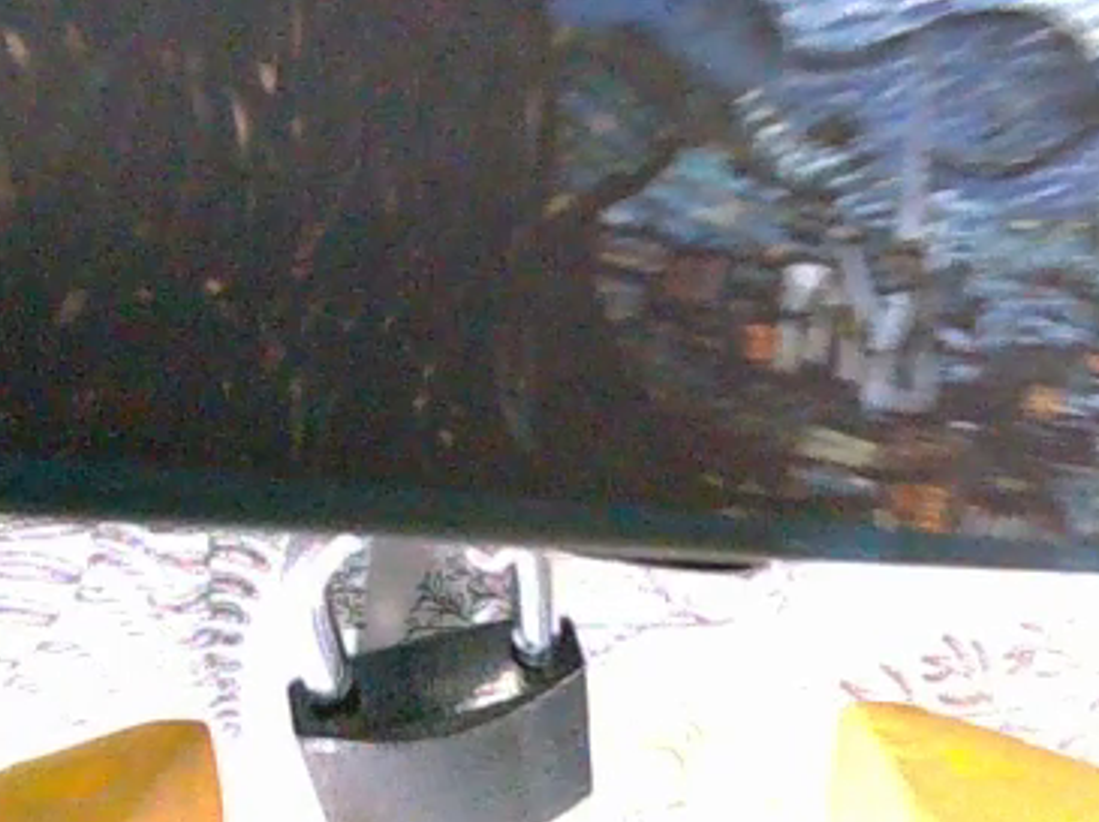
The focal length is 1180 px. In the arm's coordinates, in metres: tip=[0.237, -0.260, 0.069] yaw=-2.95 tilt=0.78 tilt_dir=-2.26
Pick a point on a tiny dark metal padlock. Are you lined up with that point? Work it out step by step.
Tiny dark metal padlock: pixel (444, 745)
Where the gripper would land, going straight down: (240, 645)
Gap right in the picture ≈ 0.013 m
Gap up in the picture ≈ -0.009 m
Picture right, in the arm's axes = (cos(yaw), sin(yaw)) = (cos(-2.95), sin(-2.95)) = (-0.982, -0.190)
Picture up, in the arm's axes = (-sin(yaw), cos(yaw)) = (0.190, -0.982)
Move = gap right · picture right + gap up · picture up = 0.013 · (-0.982, -0.190) + (-0.009) · (0.190, -0.982) = (-0.014, 0.006) m
Goal = tip + move = (0.237, -0.260) + (-0.014, 0.006) = (0.223, -0.254) m
Distance to move = √((-0.014)² + 0.006²) = 0.015 m
Lined up (within 0.02 m)? 0.015 < 0.02, so yes
